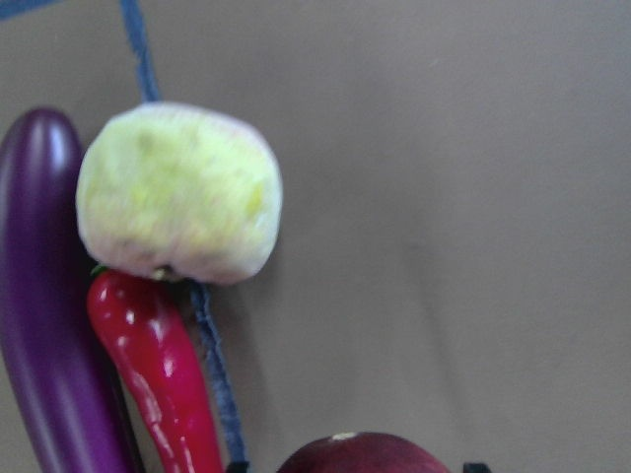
Prompt: How far is point 227,434 from me, looking through this camera? Round it.
Response: 23 cm, roughly.

Prompt: What's the camera depth reading for point 516,347? Round it.
Response: Its depth is about 22 cm.

Prompt: Does point 105,317 lie beyond 8.3 cm of the camera?
Response: yes

